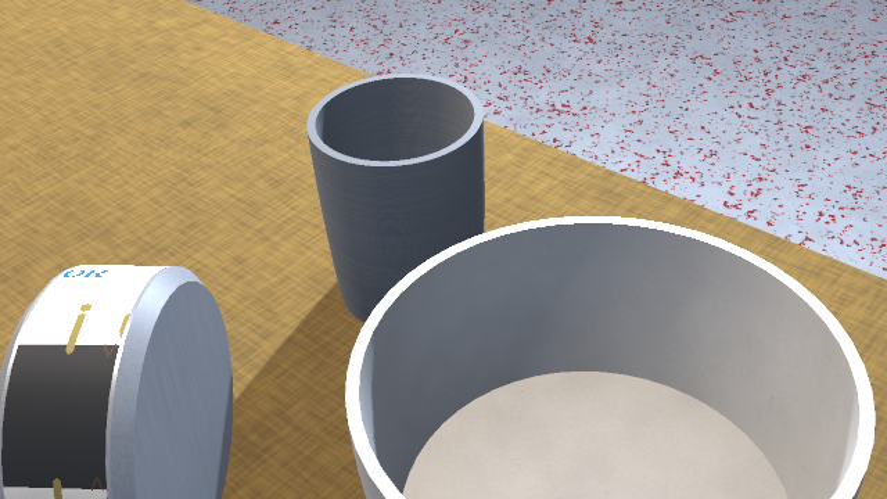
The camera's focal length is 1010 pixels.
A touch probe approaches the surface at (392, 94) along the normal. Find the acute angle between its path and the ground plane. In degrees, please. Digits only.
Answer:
0
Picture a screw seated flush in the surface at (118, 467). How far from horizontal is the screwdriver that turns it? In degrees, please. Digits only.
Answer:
22
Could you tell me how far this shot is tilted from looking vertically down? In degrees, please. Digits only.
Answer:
52
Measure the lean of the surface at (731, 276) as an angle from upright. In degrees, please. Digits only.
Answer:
2
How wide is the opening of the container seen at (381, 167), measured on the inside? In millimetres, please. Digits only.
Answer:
53
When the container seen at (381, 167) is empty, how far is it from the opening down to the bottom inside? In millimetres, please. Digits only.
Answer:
68
